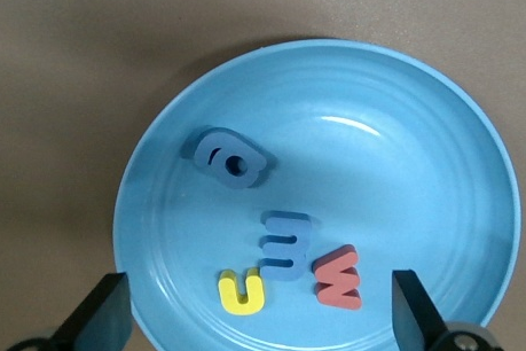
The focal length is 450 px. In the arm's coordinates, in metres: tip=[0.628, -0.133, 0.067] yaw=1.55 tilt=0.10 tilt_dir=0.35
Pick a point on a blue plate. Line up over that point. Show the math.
Blue plate: pixel (382, 150)
Spot straight below the gripper: (263, 205)
Error right in the image ≈ 0.060 m
Error up in the image ≈ 0.028 m
Image right, in the arm's axes = (cos(yaw), sin(yaw)) = (cos(1.55), sin(1.55)) = (0.021, 1.000)
Image up, in the arm's axes = (-sin(yaw), cos(yaw)) = (-1.000, 0.021)
Move = error right × image right + error up × image up = 0.060 × (0.021, 1.000) + 0.028 × (-1.000, 0.021) = (-0.027, 0.061) m
Target = tip + move = (0.628, -0.133) + (-0.027, 0.061) = (0.601, -0.072) m
Length of the move = √((-0.027)² + 0.061²) = 0.067 m
Already lined up (within 0.02 m)? 0.067 ≥ 0.02, so no
